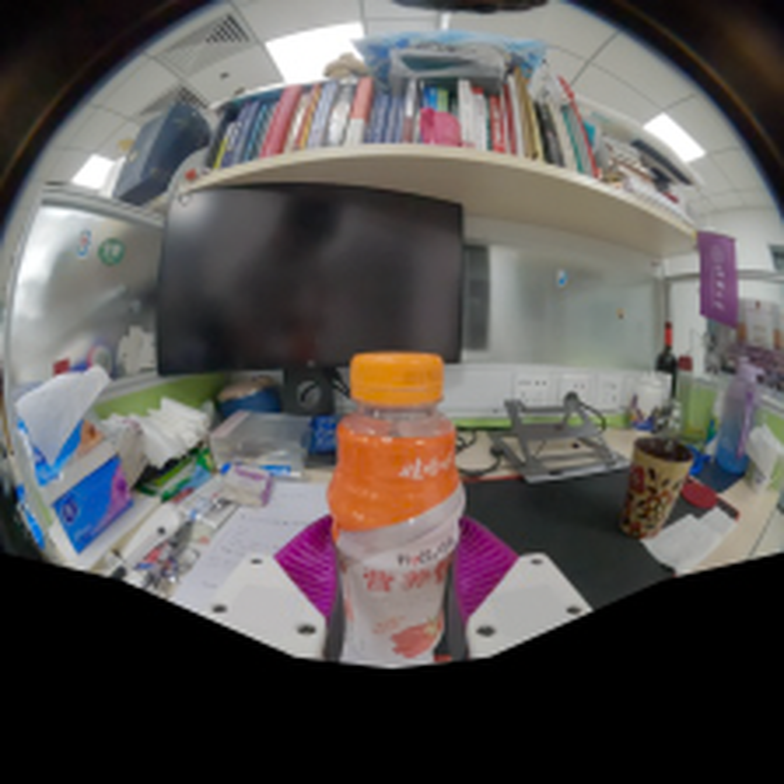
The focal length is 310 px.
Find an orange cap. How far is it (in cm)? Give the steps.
Location: (397, 379)
Edges: (397, 355), (397, 407)
Span in pixels = 407 - 355 = 52 px
Actual span ≈ 1.6 cm
Distance = focal length · actual span / span in pixels = 310 · 1.6 / 52 = 9.5 cm
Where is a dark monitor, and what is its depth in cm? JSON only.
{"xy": [309, 281], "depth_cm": 45.9}
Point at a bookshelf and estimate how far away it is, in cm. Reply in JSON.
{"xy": [386, 134], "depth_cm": 36.6}
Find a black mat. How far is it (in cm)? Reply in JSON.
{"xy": [561, 537], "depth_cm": 27.2}
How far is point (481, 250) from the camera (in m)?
0.594
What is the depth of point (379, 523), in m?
0.093
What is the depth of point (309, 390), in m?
0.580
